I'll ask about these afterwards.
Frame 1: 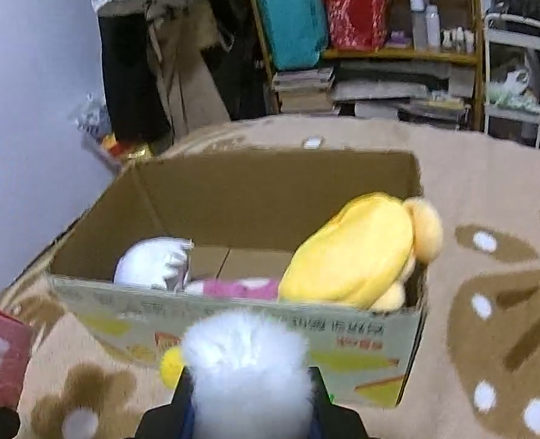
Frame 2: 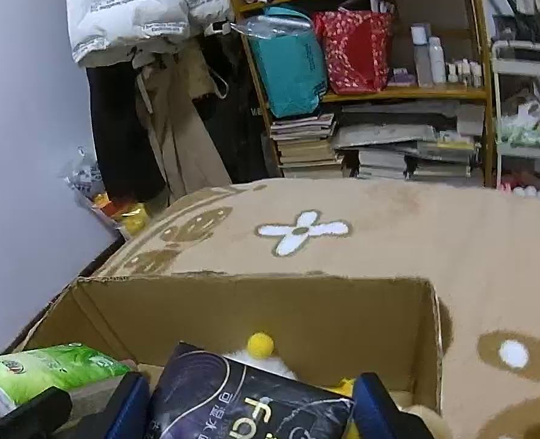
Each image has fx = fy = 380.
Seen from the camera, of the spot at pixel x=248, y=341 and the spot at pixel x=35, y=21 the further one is the spot at pixel x=35, y=21.
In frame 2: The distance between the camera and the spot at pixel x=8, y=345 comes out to 97 centimeters.
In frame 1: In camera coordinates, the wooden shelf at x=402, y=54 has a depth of 104 centimeters.
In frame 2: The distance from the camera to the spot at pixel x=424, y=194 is 47 centimeters.
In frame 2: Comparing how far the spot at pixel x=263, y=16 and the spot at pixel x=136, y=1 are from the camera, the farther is the spot at pixel x=263, y=16.
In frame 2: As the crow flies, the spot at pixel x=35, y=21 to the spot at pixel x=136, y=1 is 55 centimeters.
